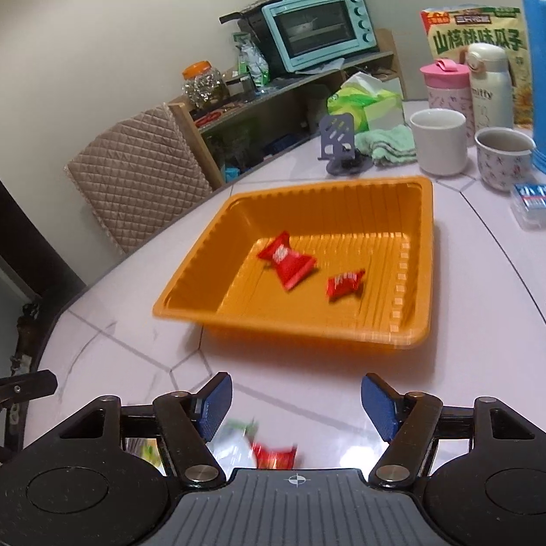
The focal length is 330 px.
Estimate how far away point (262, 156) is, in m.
1.24
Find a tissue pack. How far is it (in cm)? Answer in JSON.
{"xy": [363, 102], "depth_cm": 51.3}
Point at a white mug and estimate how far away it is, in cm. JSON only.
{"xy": [439, 139], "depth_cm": 37.4}
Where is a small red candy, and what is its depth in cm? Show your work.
Location: (344, 283)
Opposite edges: (326, 290), (363, 280)
Apparent size = √((363 − 326)² + (290 − 280)²) = 38 px
Actual size ≈ 4.0 cm
Distance = focal length × actual size / apparent size = 330 × 4.0 / 38 = 34.7 cm
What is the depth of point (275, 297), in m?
0.37
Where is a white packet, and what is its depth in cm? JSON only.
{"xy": [232, 449], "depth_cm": 24.8}
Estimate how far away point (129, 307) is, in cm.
47.1
